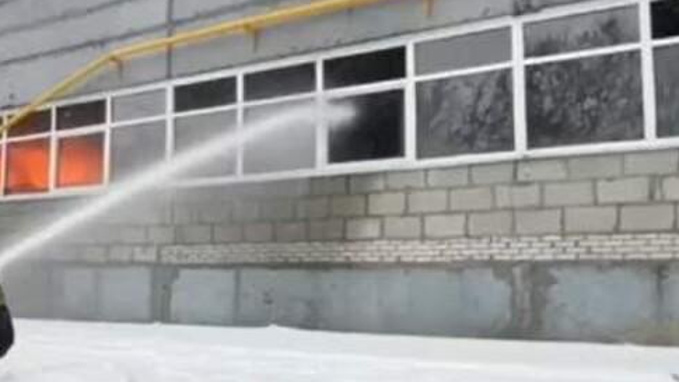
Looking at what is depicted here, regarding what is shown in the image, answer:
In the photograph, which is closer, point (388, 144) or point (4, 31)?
point (388, 144)

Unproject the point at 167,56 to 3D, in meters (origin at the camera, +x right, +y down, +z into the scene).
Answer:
(-2.48, -1.92, 12.71)

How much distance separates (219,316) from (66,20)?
18.6 ft

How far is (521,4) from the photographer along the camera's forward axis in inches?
397

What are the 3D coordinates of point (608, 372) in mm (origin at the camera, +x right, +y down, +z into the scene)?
(1976, 1356, 6834)

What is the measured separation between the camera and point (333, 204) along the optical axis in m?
10.8

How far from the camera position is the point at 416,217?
10.3m

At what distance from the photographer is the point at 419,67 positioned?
10663 millimetres

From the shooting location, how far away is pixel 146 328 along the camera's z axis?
37.1ft

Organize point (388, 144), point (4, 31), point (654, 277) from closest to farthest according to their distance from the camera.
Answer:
1. point (654, 277)
2. point (388, 144)
3. point (4, 31)

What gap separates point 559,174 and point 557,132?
1.56ft

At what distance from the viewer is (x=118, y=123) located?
13.1 metres

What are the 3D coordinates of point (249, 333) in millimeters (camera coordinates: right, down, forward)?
(-1046, 1649, 10236)

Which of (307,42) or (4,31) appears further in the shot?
(4,31)

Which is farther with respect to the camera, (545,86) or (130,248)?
(130,248)

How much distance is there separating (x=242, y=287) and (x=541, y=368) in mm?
5083

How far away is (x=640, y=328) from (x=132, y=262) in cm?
678

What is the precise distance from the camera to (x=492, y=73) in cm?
1021

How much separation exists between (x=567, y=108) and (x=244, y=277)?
441 centimetres

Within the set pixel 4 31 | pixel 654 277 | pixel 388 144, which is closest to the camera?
pixel 654 277

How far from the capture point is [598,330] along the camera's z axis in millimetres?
9081

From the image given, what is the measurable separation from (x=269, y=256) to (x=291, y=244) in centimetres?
36

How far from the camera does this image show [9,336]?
3415 mm
